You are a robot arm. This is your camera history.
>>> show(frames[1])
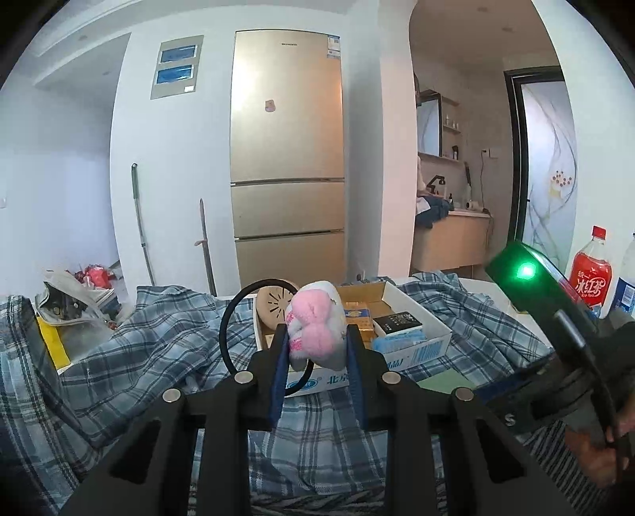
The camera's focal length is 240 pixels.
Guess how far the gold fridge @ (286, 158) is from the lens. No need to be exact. around 99 cm
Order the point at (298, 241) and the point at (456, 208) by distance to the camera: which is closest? the point at (298, 241)
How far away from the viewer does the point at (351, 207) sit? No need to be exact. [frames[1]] around 164 cm
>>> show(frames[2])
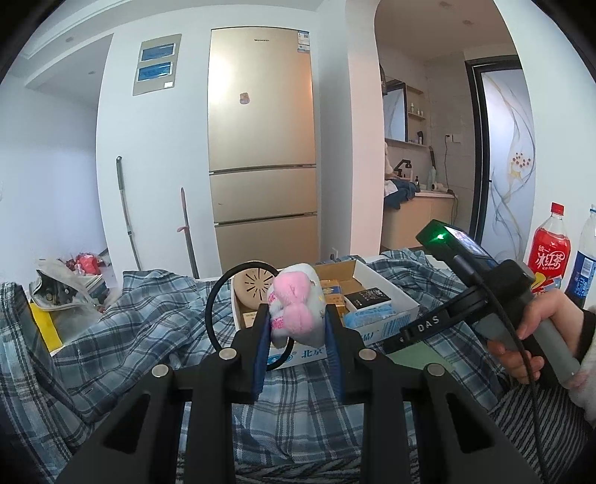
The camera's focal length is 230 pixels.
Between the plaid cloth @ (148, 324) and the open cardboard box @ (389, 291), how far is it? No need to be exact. around 37 cm
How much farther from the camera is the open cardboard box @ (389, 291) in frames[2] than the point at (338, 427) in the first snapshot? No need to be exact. 15 cm
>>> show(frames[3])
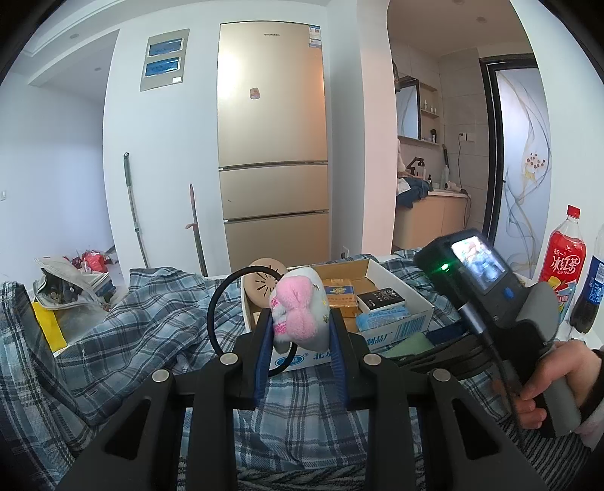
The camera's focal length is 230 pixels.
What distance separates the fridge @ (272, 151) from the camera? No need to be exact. around 98 cm
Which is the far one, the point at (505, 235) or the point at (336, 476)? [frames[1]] the point at (505, 235)
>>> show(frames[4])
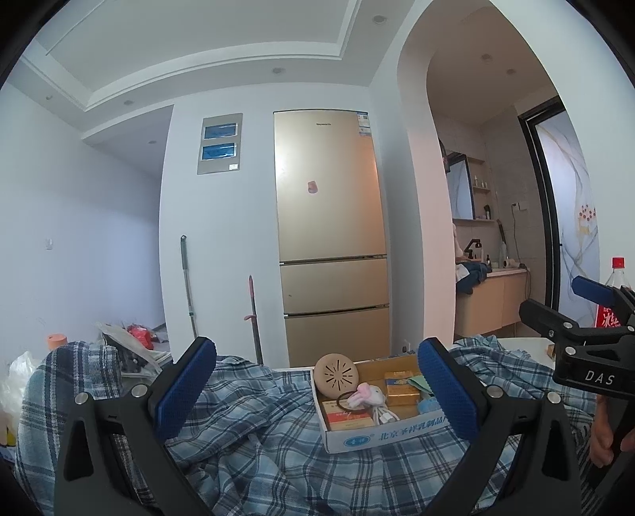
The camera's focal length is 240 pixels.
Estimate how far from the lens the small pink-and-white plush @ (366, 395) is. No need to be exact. around 30 cm
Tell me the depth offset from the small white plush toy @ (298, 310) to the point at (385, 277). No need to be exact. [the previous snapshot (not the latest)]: around 28 cm
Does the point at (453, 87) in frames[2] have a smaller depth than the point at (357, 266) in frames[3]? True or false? false
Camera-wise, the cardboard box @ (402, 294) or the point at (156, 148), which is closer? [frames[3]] the cardboard box @ (402, 294)
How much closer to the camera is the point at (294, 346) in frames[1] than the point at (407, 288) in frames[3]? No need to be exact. 22 cm
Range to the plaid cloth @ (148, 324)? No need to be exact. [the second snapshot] around 27 cm
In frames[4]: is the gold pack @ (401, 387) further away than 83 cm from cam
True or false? false
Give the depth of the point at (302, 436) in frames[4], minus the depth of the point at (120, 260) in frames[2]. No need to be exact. -109 cm
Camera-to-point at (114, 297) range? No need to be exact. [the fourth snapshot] around 218 cm
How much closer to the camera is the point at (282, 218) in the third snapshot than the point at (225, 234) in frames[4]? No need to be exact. 47 cm
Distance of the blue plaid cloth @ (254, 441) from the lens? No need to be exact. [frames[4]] around 23 cm
